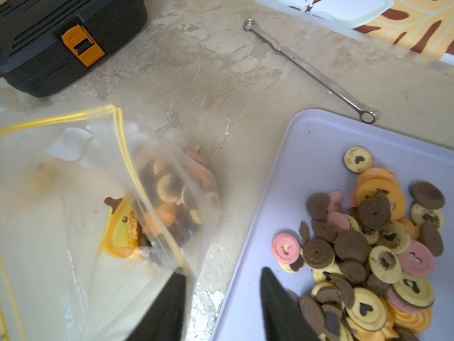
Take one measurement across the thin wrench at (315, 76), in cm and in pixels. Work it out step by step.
Actual span ~ 24.4 cm
Endpoints: (244, 23), (375, 121)
Span in pixels = sqrt((375 - 244)**2 + (121 - 23)**2) = 164 px
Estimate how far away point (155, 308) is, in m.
0.068
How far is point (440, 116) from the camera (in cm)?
24.4
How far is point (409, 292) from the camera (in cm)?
17.5
